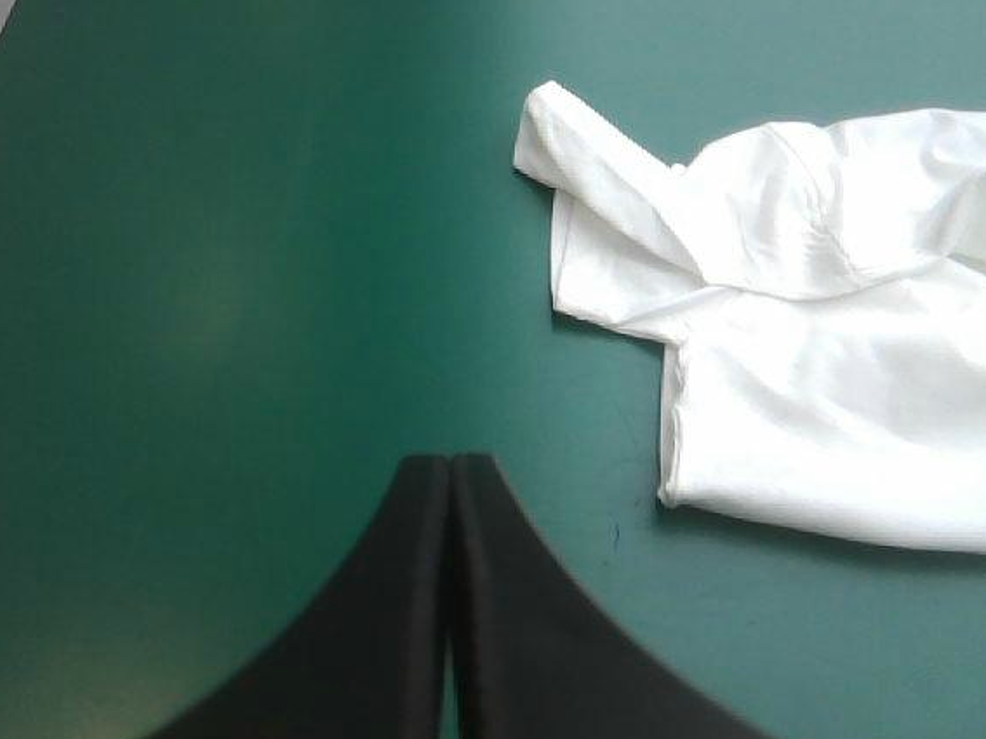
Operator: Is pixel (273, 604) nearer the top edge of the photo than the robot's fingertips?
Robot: no
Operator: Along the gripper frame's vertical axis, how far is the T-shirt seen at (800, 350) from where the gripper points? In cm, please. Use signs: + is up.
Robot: -8.5
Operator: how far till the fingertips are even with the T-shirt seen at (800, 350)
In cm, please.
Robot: 23.7
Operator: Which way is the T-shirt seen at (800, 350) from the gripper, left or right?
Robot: right
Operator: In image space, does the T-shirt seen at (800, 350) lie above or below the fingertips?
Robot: above
